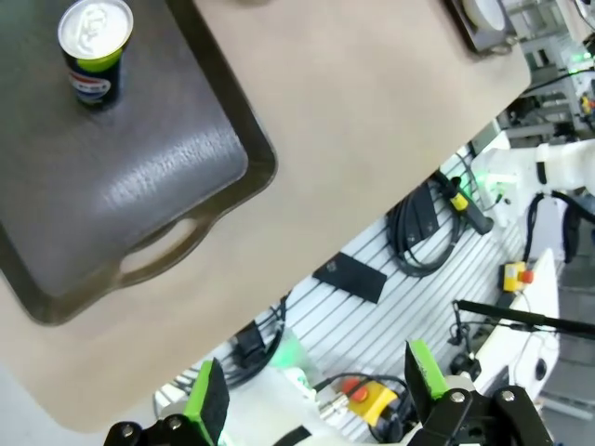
the tray located at x=139, y=185 camera range: 12 inches.
the can located at x=96, y=48 camera depth: 7 inches.
farther object (point x=187, y=88 | point x=275, y=261): Point x=275, y=261.
depth reading for point x=265, y=258: 15 inches.
point x=284, y=47 distance from viewpoint: 15 inches.
distance from camera to point x=325, y=18: 16 inches.
